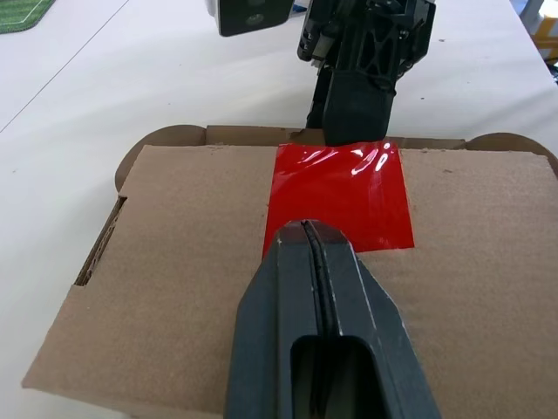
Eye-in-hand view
- lens-to-point at x=399, y=269 distance: 0.10 m
- the point at x=289, y=246 depth (from camera): 0.07 m
- est. distance the point at x=399, y=269 to the point at x=110, y=280: 0.09 m
- the point at x=524, y=212 distance from viewpoint: 0.11 m
- the point at x=391, y=78 distance to camera: 0.14 m
- estimated depth of the point at x=274, y=214: 0.11 m
- the point at x=110, y=280 depth (from camera): 0.10 m
